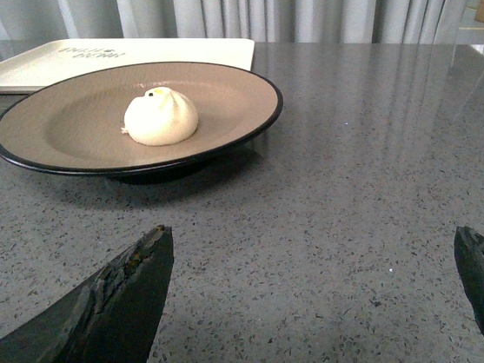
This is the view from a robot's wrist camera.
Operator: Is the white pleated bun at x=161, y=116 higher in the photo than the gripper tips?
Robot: Yes
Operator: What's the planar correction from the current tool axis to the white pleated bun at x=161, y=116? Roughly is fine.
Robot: Left by 0.10 metres; down by 0.04 metres
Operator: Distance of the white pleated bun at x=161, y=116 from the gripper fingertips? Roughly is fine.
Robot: Approx. 0.20 metres
